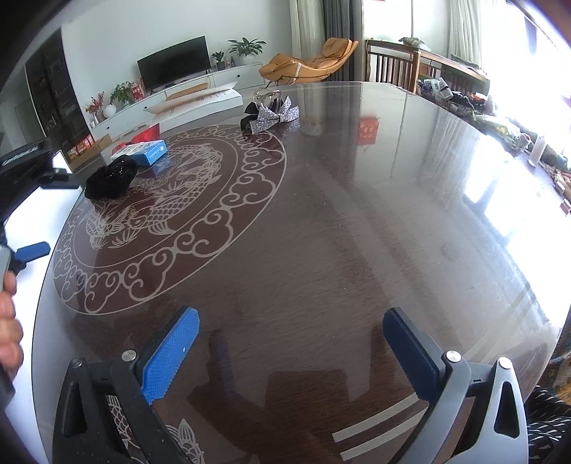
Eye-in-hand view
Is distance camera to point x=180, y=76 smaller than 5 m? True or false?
True
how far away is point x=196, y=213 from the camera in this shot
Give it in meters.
I'd estimate 0.183 m.
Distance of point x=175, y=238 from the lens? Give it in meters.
0.168 m from the camera.
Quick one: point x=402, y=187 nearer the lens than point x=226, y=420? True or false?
False
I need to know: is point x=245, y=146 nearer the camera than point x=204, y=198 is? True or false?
False
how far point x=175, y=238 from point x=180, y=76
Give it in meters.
I get 2.954 m.
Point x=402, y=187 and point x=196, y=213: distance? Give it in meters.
Just about 0.194 m.
